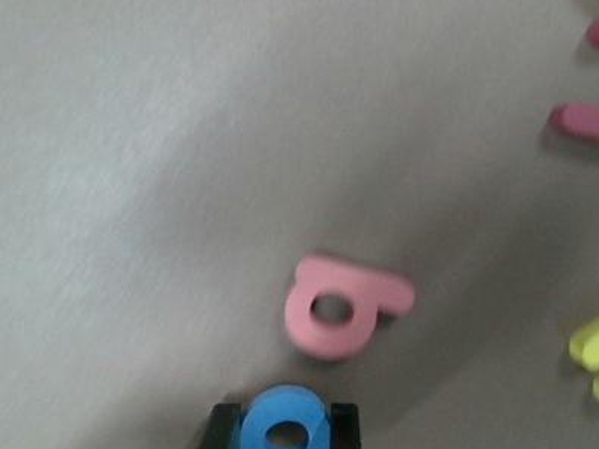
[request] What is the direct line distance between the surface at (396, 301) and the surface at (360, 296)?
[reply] 10mm
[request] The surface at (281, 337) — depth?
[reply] 162mm
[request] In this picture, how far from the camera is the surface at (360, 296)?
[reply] 154mm
